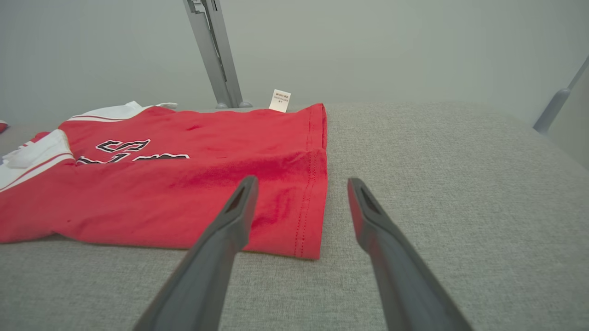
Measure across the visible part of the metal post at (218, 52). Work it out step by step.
True size ~ 7.9 cm
Endpoints: (202, 58), (230, 49)
Size in the image = sqrt((230 - 202)**2 + (58 - 49)**2) = 29 px
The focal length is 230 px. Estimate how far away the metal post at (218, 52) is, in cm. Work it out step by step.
Depth = focal length * true size / size in the image = 230 * 7.9 / 29 = 62.7 cm
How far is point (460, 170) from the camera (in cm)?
22.6
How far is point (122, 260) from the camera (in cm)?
17.2
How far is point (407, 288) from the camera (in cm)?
6.0
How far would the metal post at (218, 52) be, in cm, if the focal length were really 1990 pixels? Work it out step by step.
Depth = focal length * true size / size in the image = 1990 * 7.9 / 29 = 542.1 cm
